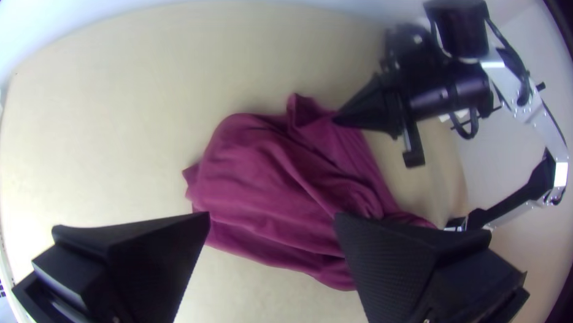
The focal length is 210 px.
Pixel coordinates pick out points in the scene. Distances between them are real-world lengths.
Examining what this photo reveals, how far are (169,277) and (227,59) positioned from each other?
321mm

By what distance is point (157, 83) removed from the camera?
247 millimetres

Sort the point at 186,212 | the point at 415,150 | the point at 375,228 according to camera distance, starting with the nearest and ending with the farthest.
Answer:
1. the point at 375,228
2. the point at 415,150
3. the point at 186,212

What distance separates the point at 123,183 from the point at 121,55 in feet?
0.688

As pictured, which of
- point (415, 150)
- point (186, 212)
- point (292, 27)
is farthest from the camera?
point (292, 27)

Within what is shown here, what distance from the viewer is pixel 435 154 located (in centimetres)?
49.5

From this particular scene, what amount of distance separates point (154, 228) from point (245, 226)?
0.175 metres

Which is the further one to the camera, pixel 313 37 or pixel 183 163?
pixel 313 37

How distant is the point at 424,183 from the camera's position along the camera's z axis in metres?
0.434

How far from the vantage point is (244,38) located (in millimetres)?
328

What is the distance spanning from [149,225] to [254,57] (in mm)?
329

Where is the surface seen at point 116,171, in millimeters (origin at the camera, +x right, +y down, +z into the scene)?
(-208, 11, 199)

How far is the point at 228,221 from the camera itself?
0.218 meters

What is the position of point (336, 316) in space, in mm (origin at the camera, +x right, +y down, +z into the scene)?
(85, 245, 265)

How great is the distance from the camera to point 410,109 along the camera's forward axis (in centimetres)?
20.2

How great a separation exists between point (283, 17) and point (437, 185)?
0.564m

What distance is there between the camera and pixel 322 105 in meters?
0.352

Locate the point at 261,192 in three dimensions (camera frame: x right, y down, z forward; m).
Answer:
(-0.026, 0.033, 0.223)

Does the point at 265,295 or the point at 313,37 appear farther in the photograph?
the point at 313,37

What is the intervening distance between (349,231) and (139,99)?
294 millimetres

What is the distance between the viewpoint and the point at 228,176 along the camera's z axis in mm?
215

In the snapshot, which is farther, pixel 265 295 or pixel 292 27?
pixel 292 27

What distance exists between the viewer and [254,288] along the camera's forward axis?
0.233 meters
